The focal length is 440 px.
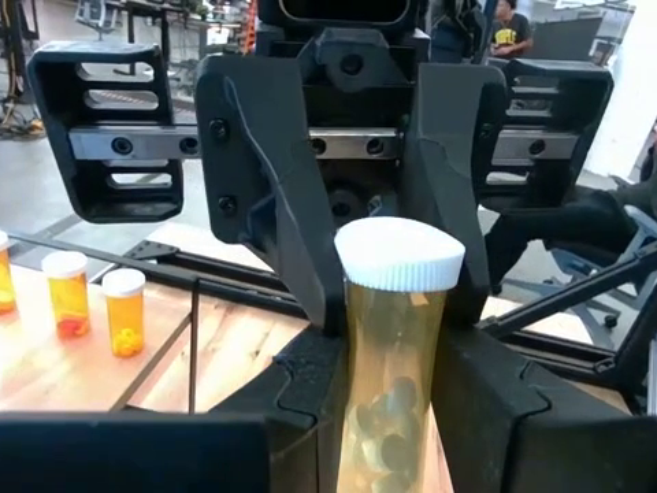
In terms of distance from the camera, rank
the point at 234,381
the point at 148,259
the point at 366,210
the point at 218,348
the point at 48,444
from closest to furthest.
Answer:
the point at 48,444 < the point at 366,210 < the point at 234,381 < the point at 218,348 < the point at 148,259

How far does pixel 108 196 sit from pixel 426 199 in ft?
0.44

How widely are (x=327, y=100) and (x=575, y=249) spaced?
1.94 meters

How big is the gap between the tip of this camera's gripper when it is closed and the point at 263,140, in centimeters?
6.2

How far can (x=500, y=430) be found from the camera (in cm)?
6.3

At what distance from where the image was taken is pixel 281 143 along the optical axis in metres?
0.12

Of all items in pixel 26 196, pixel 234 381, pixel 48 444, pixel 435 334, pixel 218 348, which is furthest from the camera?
pixel 26 196

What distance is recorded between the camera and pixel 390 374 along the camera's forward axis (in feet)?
0.29

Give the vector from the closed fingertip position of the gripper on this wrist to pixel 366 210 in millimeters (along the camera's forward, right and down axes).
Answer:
(52, -2, -33)

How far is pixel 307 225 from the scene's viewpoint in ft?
0.36

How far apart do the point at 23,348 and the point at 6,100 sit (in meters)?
4.17

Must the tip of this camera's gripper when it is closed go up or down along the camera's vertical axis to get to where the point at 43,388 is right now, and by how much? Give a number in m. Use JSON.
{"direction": "down", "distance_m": 0.072}

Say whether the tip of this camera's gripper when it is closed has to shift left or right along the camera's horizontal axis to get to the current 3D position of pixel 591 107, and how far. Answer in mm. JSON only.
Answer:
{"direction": "right", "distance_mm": 74}

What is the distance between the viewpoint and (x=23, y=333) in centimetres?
33.6

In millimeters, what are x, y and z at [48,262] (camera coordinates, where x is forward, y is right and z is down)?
(322, -197, 11)

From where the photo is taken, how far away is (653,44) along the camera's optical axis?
3819mm

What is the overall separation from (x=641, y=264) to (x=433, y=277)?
551 mm

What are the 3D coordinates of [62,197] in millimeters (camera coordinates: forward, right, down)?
(2707, -1575, -288)

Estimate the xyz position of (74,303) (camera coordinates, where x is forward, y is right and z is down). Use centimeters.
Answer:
(33.4, -18.6, 4.2)

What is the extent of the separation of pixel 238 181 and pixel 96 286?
0.31 m

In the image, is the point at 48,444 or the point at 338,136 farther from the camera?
the point at 338,136

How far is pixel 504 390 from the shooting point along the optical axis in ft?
0.21

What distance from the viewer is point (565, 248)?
72.45 inches

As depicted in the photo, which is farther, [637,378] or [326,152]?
[637,378]

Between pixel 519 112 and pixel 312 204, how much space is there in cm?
8.5

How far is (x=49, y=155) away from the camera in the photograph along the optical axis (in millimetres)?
3226

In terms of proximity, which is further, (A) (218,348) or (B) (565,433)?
(A) (218,348)
